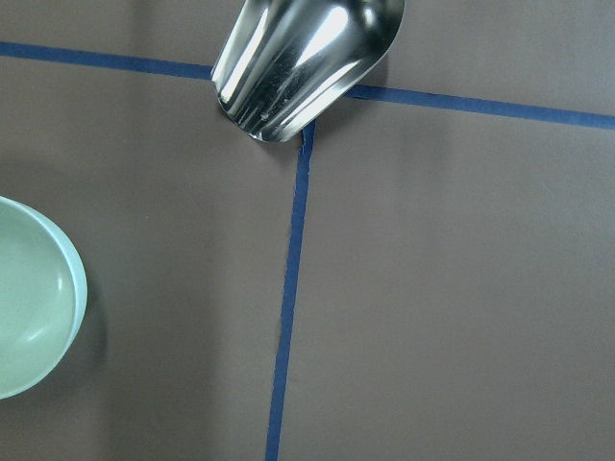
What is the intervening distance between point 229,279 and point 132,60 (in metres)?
0.177

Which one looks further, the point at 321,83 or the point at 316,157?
the point at 316,157

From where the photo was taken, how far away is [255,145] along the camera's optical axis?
1.089 ft

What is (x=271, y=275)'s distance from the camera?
1.119ft

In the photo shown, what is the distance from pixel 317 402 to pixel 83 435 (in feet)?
0.610

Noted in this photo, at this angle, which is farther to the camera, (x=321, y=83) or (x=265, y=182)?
(x=265, y=182)

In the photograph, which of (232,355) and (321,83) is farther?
(232,355)

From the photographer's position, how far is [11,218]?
0.318 m

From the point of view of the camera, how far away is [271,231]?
1.109 ft

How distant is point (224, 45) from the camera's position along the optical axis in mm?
322

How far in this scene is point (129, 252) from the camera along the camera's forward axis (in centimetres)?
33.6

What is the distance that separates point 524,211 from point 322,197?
0.156 meters

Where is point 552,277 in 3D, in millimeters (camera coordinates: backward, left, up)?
(-348, -191, -38)

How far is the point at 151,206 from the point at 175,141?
0.052m

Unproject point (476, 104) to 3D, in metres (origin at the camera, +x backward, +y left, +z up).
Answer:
(-0.334, -0.126, 0.094)

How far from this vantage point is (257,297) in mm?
342

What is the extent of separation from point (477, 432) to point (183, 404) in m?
0.236

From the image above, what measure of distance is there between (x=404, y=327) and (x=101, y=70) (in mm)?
298

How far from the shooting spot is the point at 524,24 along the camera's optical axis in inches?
12.97

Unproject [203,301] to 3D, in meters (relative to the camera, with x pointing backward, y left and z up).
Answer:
(-0.341, 0.081, -0.055)

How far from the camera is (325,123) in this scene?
1.089 ft
